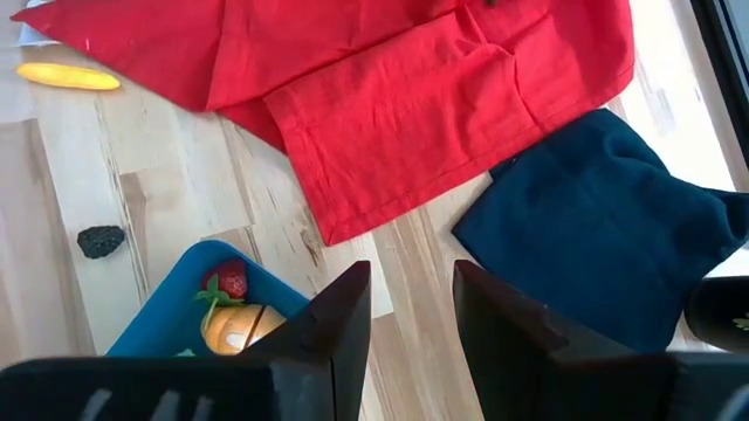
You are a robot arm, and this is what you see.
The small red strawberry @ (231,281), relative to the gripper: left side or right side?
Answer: left
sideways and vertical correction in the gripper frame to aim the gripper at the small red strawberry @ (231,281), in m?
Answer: left by 0.117 m and down by 0.084 m
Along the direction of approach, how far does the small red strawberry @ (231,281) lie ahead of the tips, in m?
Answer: 0.135 m
